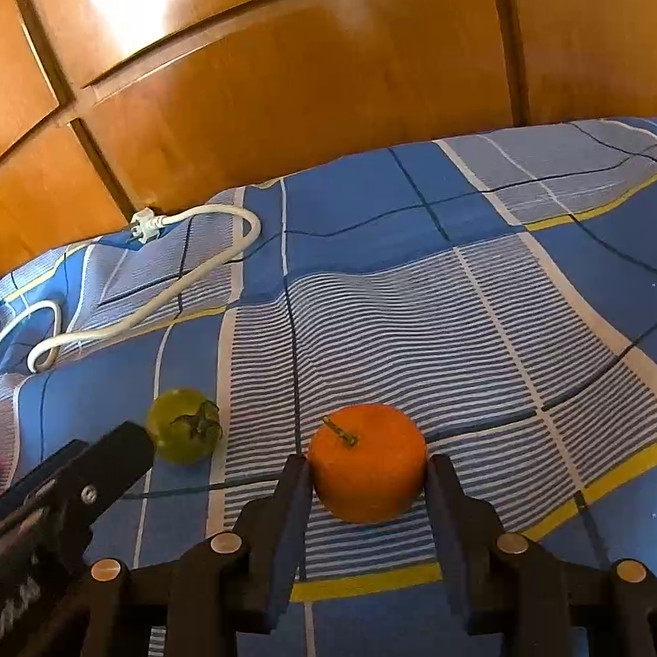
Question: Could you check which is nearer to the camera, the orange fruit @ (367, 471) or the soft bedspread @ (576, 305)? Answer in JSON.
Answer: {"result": "orange fruit"}

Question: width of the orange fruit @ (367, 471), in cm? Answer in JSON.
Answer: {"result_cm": 3.4}

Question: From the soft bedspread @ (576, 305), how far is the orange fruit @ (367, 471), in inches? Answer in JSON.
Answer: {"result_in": 4.9}

